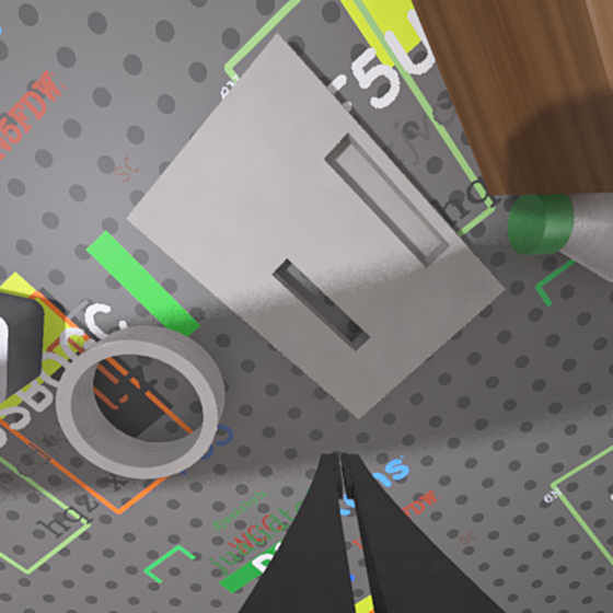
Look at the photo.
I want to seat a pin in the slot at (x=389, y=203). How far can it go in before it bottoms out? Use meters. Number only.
0.013

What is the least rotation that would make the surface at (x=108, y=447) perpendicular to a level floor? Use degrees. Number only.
0

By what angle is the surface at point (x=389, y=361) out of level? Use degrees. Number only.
0

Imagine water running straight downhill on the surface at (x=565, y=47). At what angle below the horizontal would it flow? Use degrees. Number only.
90

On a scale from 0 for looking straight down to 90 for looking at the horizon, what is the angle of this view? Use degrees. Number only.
17

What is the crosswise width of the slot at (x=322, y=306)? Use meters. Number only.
0.013

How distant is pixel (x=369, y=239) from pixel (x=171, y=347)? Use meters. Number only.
0.126

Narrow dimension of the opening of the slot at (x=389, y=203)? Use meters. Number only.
0.018

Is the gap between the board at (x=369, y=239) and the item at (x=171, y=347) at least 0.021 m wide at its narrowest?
Yes.

